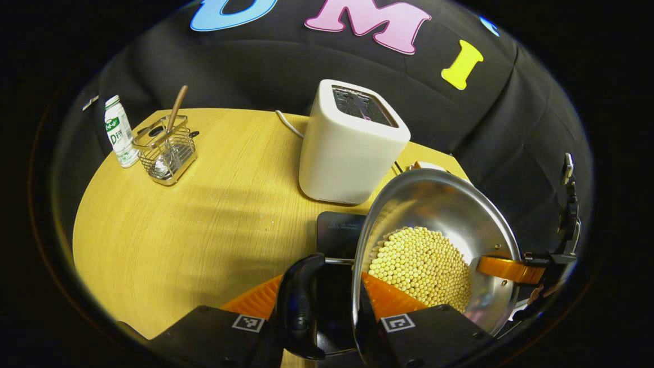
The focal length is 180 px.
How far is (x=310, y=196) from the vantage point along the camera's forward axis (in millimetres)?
296

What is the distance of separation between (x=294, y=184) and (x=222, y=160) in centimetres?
15.7

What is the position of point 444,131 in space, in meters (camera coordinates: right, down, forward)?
(0.556, -0.295, 0.702)

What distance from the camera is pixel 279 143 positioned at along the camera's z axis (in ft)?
1.290

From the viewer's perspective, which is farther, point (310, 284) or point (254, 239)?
point (254, 239)

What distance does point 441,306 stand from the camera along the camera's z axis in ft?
0.195

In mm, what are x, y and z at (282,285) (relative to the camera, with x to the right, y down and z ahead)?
(-29, 73, 97)

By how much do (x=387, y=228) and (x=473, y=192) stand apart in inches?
5.87

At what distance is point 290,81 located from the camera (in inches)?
19.57

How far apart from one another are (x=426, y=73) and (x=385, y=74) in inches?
6.63

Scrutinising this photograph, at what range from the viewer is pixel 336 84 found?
30.4 centimetres

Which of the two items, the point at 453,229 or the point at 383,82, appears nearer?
the point at 453,229

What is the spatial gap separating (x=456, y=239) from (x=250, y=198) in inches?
13.27

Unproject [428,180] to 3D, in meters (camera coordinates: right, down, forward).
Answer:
(0.120, -0.007, 0.194)

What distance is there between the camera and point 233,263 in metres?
0.198

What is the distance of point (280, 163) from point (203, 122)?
29.5 cm

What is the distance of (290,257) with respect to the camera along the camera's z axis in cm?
22.7

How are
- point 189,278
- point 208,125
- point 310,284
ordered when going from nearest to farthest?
point 310,284, point 189,278, point 208,125

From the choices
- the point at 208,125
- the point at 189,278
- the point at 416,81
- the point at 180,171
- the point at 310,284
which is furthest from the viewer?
the point at 416,81

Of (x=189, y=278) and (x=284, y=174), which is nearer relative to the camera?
(x=189, y=278)

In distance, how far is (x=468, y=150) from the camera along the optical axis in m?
0.780

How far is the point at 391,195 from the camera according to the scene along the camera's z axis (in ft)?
0.557

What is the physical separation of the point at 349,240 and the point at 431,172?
0.441 feet
